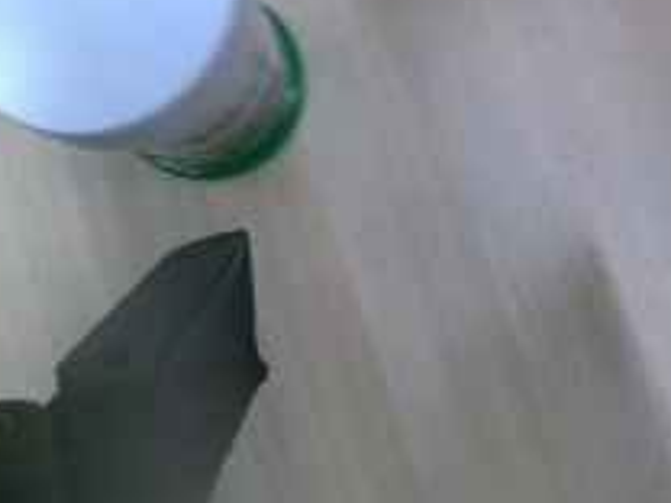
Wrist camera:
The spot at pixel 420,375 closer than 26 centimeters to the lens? yes
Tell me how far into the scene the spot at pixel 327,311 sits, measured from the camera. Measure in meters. Roughly 0.145 meters from the viewpoint.
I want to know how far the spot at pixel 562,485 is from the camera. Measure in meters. I'd estimate 0.137 meters.
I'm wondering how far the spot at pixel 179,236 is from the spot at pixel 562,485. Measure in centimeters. I'd say 9.3 centimeters.
